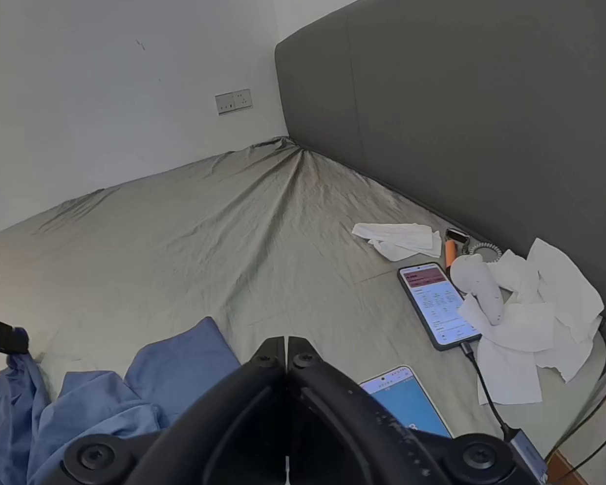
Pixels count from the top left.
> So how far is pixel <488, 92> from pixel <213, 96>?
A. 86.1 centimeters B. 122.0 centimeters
B
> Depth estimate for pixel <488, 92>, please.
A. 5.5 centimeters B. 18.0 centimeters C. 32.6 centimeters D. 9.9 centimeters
C
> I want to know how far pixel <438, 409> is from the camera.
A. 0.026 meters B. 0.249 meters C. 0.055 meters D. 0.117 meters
B
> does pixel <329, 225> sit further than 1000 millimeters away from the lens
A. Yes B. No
B
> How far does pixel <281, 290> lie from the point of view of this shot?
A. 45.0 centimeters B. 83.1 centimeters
A
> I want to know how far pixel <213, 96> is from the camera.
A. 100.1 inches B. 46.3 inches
B
